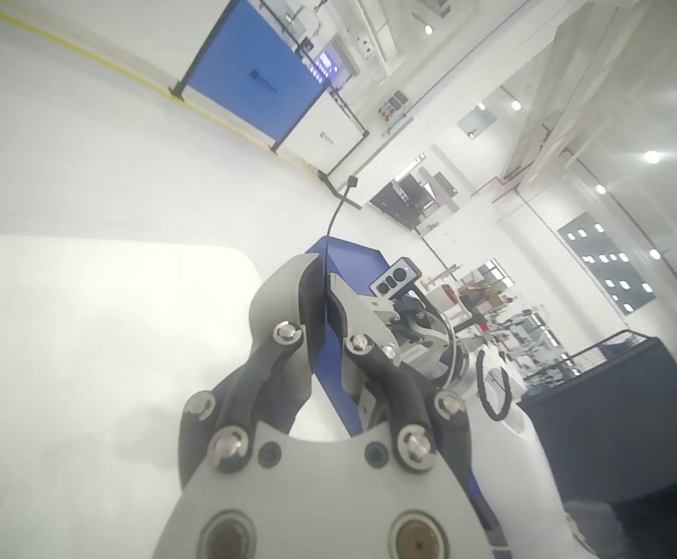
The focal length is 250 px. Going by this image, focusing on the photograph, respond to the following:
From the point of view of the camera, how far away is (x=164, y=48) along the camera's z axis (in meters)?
2.05

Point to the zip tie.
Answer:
(337, 213)

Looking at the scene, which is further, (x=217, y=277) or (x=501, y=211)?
(x=501, y=211)

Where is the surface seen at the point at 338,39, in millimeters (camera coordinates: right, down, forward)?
(171, -4146, 4175)

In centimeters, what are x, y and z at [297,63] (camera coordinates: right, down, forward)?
(-35.1, -241.7, 272.9)

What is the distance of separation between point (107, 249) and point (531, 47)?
543.0 cm

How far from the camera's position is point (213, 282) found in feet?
1.59

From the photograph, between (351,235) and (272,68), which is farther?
(351,235)

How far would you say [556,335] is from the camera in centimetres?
510.8

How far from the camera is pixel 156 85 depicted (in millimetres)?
2211

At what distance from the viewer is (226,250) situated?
564 mm

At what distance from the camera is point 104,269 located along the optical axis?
0.34 meters

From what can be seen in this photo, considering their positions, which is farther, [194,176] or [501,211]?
[501,211]

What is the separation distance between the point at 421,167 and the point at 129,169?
632.1 centimetres

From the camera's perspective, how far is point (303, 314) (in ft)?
0.35

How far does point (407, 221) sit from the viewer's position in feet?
21.91

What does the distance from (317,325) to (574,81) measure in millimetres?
6786

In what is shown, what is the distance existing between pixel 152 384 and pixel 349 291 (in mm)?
326
